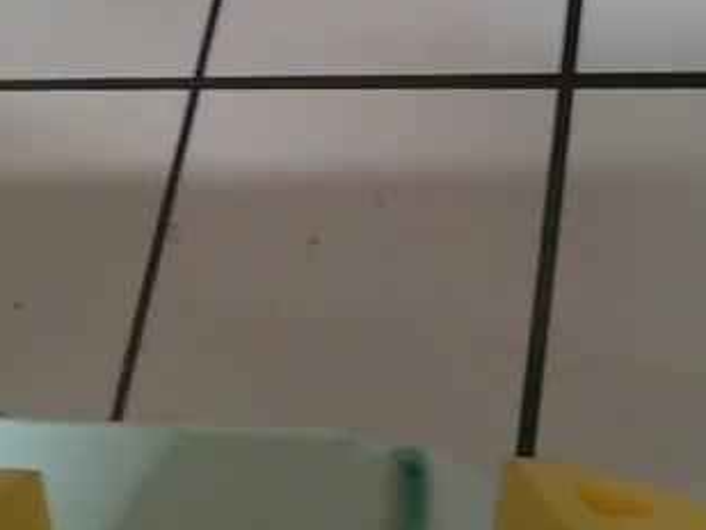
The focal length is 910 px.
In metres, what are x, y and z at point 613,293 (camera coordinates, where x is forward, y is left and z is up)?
(0.195, -0.053, -0.005)

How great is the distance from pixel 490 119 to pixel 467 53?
19 mm

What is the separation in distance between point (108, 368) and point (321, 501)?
0.484 ft

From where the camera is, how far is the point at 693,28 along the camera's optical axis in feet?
0.67

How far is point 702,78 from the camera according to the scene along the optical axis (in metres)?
0.20

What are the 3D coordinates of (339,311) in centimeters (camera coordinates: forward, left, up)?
(21.5, 0.4, -1.1)

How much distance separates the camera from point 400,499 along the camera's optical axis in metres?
0.10

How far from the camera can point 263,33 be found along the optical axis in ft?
0.80

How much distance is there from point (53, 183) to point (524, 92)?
0.14m

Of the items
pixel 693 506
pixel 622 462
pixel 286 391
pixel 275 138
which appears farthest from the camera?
pixel 275 138

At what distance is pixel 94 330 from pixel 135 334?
1.3 centimetres

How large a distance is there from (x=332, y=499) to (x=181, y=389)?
133 mm

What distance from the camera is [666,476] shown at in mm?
183

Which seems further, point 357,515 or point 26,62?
point 26,62

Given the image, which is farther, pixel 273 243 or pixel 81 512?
pixel 273 243

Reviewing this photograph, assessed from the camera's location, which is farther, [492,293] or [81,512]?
[492,293]

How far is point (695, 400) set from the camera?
0.606 feet

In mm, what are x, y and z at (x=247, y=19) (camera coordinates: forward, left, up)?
(248, 30, 69)

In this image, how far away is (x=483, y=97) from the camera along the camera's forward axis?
0.712 ft

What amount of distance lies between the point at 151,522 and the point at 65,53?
0.670 feet

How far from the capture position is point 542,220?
204 mm

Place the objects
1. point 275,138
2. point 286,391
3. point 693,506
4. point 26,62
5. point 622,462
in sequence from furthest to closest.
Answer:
point 26,62 → point 275,138 → point 286,391 → point 622,462 → point 693,506

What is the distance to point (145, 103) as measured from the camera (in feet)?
0.83
